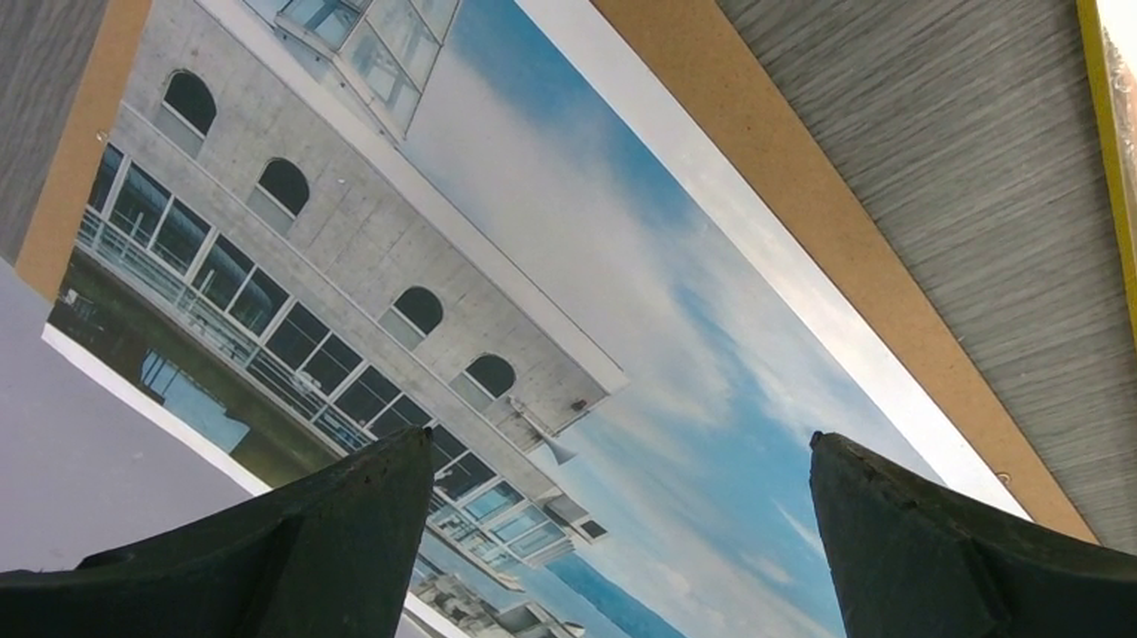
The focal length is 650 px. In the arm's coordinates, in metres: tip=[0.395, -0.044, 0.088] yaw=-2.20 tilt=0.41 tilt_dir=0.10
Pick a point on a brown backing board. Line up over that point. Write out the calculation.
Brown backing board: at (774, 164)
Going straight down, the gripper lands at: (681, 309)
Error right in the image ~ 0.023 m
Error up in the image ~ 0.048 m
Image right, in the arm's axes = (cos(yaw), sin(yaw)) = (cos(-2.20), sin(-2.20)) = (-0.589, -0.808)
Image up, in the arm's axes = (-sin(yaw), cos(yaw)) = (0.808, -0.589)
Move = error right * image right + error up * image up = 0.023 * (-0.589, -0.808) + 0.048 * (0.808, -0.589) = (0.025, -0.047) m
New position = tip + move = (0.395, -0.044) + (0.025, -0.047) = (0.420, -0.091) m
Distance to move = sqrt(0.025**2 + (-0.047)**2) = 0.053 m
Already lined up (within 0.02 m)? 0.053 >= 0.02, so no
